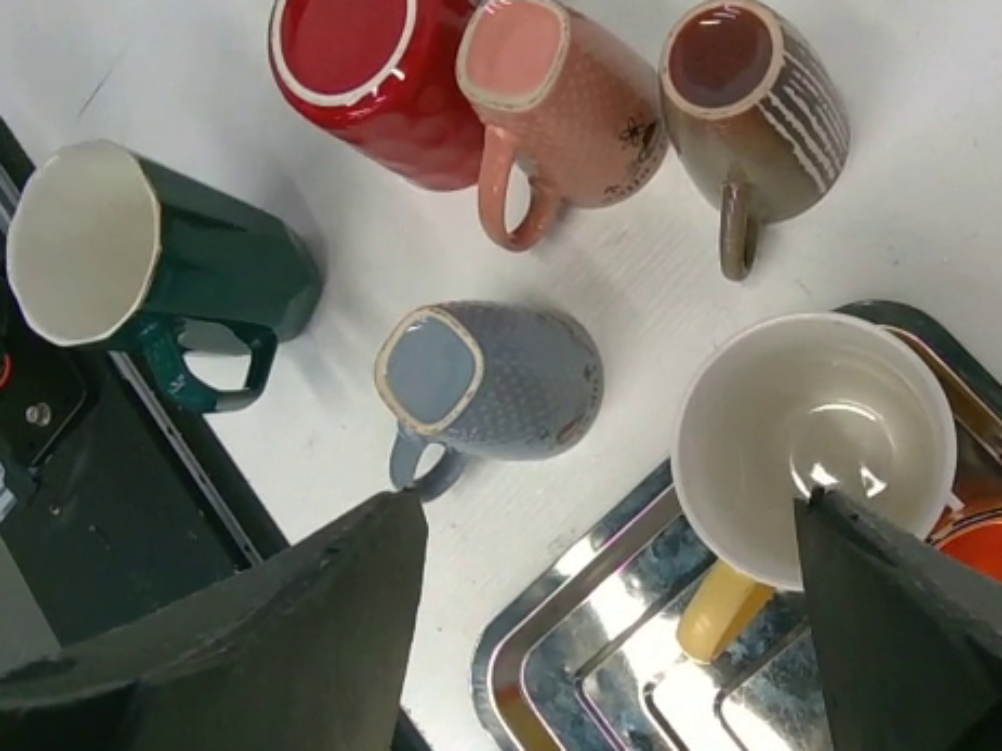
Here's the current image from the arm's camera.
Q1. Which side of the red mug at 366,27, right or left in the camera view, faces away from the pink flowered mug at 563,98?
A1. Left

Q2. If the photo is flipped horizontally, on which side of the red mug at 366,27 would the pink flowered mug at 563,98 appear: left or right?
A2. Left

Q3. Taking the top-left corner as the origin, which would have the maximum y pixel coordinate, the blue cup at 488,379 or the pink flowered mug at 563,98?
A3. The blue cup

